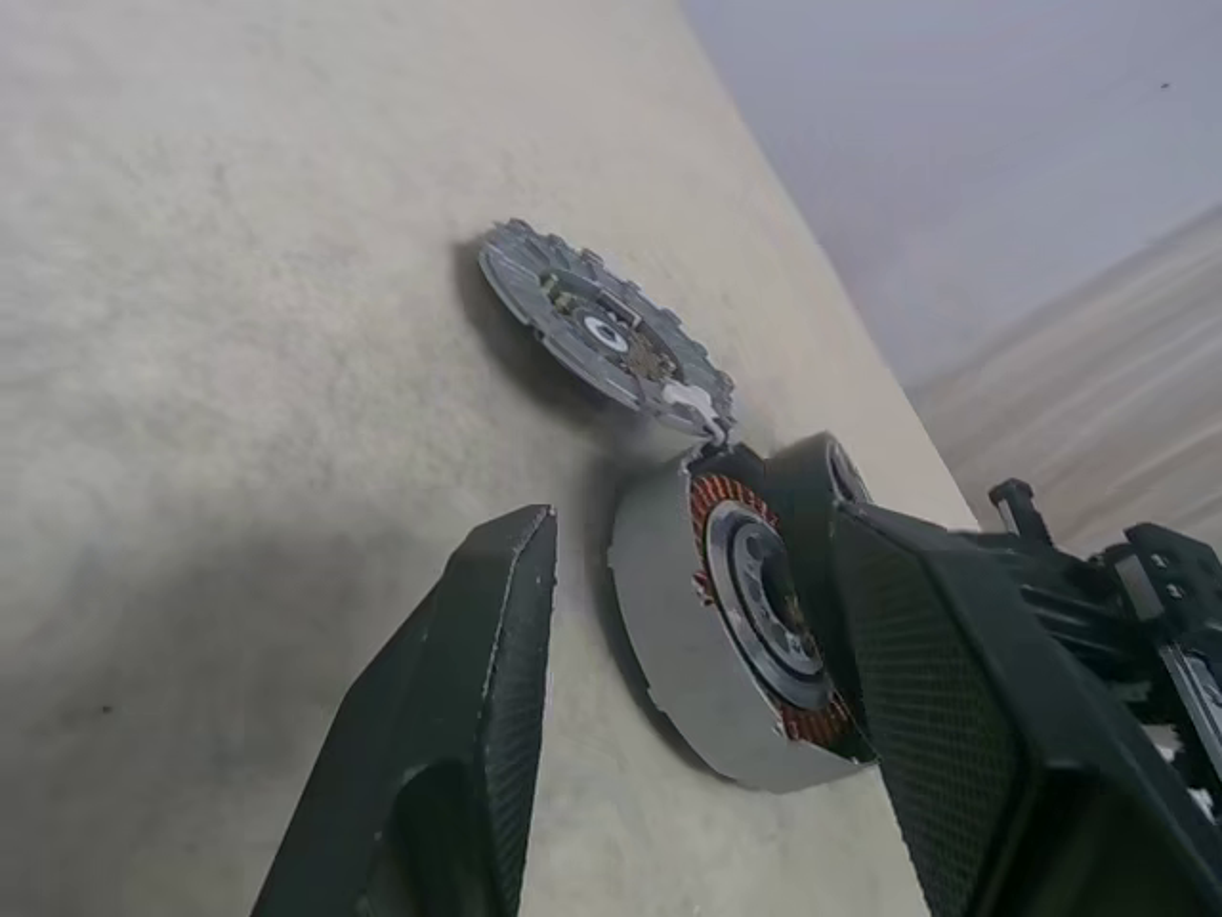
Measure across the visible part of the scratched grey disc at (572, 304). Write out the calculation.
Real size ≈ 8.1 cm
Opposite edges: (485, 239), (733, 425)
Size in the image = √((733 - 485)² + (425 - 239)²) = 310 px
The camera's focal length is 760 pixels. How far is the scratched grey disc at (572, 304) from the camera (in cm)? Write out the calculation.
Distance from the camera = focal length × real size / size in the image = 760 × 8.1 / 310 = 19.9 cm
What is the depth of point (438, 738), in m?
0.063
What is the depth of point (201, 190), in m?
0.137
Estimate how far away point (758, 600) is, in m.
0.180
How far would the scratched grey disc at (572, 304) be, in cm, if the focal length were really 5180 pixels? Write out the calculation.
Distance from the camera = focal length × real size / size in the image = 5180 × 8.1 / 310 = 135.3 cm
